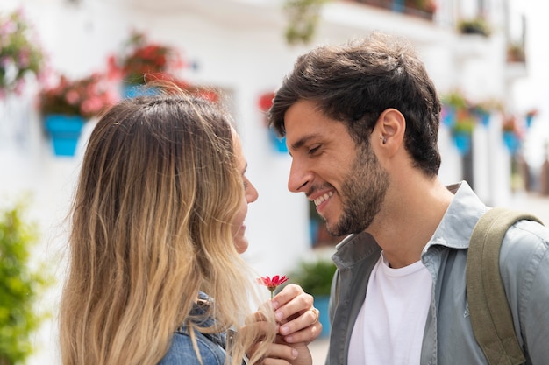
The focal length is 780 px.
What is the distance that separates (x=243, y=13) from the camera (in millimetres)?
7707

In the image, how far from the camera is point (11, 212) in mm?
4605

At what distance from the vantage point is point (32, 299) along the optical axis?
184 inches

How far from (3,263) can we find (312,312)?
9.71ft

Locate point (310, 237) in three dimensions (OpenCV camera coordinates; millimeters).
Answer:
(440, 669, 9383)

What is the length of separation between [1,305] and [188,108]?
2961 mm

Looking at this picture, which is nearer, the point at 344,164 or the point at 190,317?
the point at 190,317

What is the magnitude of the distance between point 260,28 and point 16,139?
359 cm

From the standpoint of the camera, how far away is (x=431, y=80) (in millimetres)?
2486

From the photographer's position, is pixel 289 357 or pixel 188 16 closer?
pixel 289 357

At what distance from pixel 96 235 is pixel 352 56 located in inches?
38.6

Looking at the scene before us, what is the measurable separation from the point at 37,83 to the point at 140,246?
3.87 metres

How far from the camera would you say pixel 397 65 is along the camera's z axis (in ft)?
7.85

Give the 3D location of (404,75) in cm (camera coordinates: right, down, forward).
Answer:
(40, -33, 238)

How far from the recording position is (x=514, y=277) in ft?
6.31

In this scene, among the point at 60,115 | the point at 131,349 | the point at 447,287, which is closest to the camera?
the point at 131,349

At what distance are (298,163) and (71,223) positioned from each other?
0.74 m

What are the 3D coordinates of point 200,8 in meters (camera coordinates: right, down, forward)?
(-0.69, -1.63, 7.24)

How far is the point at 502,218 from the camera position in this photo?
2049 millimetres

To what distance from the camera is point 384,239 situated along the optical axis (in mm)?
2387

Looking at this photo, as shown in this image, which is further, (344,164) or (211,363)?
(344,164)

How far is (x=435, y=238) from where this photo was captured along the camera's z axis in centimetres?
217

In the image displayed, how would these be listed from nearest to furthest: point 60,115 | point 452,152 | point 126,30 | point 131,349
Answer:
point 131,349 → point 60,115 → point 126,30 → point 452,152
